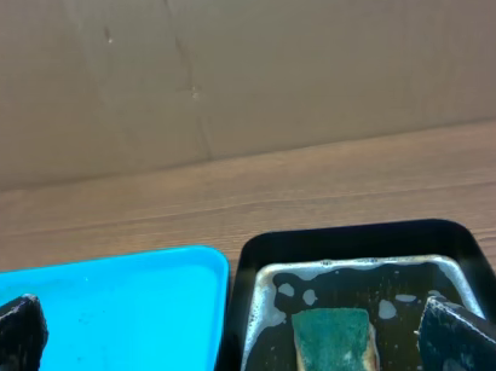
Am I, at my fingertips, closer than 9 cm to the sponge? nope
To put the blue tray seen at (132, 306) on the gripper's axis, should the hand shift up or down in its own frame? down
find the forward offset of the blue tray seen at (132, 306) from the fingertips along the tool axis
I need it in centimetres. 21.7 cm
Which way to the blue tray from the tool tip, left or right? left
